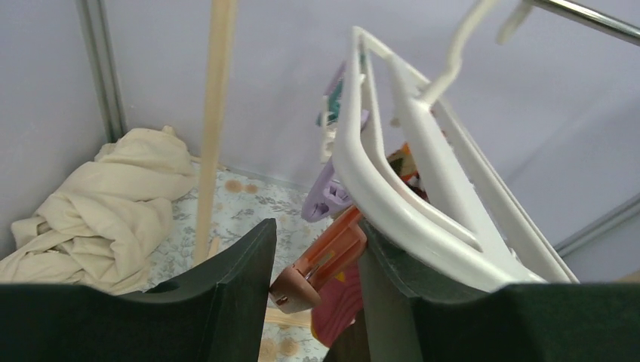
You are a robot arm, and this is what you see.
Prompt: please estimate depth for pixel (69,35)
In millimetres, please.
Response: 509 mm

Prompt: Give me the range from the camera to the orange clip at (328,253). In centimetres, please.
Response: 12.8 cm

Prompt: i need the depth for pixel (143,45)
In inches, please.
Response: 22.9 in

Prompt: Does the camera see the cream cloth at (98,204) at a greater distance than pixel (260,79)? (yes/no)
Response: no

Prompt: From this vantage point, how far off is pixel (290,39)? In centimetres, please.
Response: 55.2 cm

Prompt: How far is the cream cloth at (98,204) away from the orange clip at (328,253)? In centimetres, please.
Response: 52.3 cm

